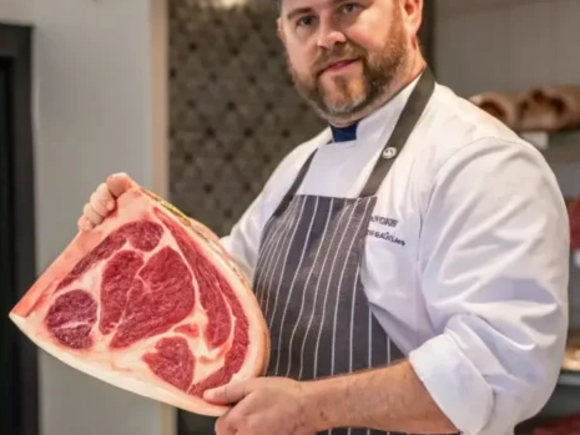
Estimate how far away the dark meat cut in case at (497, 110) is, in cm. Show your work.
Edge pixels: (470, 96), (515, 126)
Physical size ≈ 17.4 cm
Apparent size = sqrt((515 - 470)^2 + (126 - 96)^2) = 54 px
Focal length ≈ 1150 px
Depth = focal length * physical size / apparent size = 1150 * 17.4 / 54 = 370.6 cm
